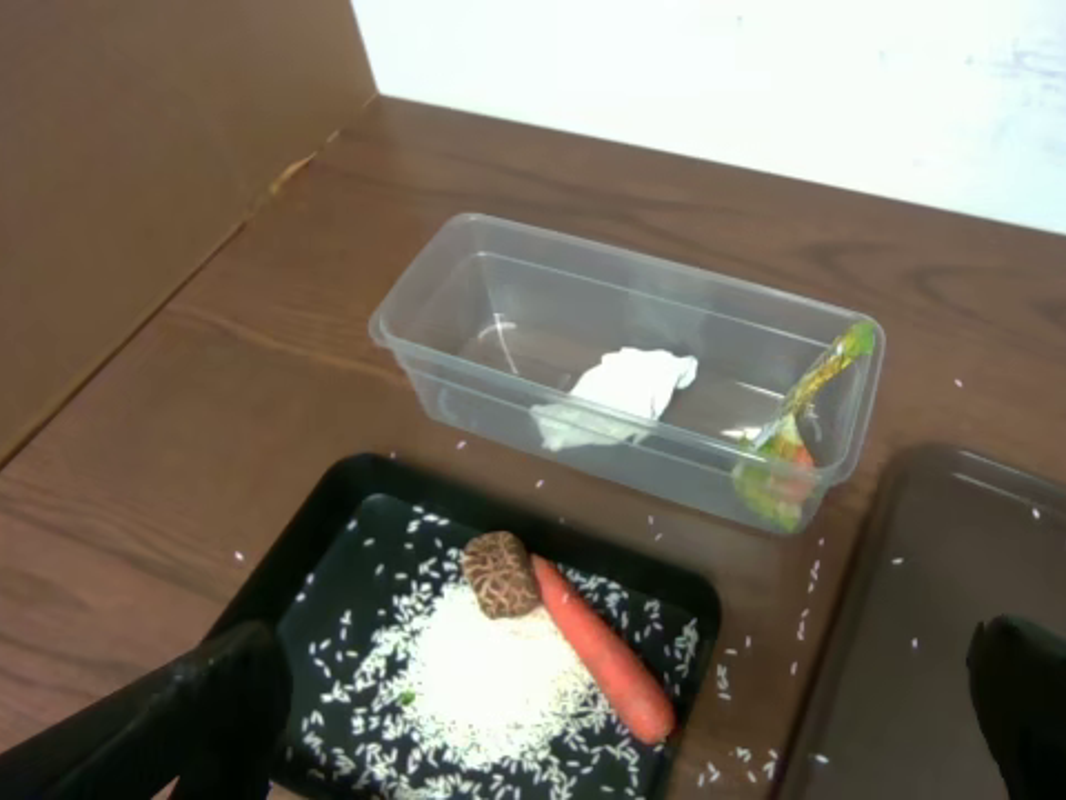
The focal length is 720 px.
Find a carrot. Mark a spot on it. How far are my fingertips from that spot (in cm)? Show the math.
Where the fingertips would meet: pixel (627, 656), depth: about 9.5 cm
Carrot: pixel (636, 696), depth: about 39.5 cm
Ahead = object depth - fingertip depth = 39.5 - 9.5 = 30.0 cm
Right of the fingertips: about 0.2 cm
Down from the fingertips: about 12.8 cm
Straight-line distance = sqrt(ahead^2 + right^2 + down^2) = sqrt(30.0^2 + 0.2^2 + 12.8^2) = 32.6 cm
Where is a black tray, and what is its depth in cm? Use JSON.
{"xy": [369, 490], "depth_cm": 49.3}
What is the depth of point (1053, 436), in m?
0.53
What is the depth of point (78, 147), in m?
0.52
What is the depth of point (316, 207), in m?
0.69
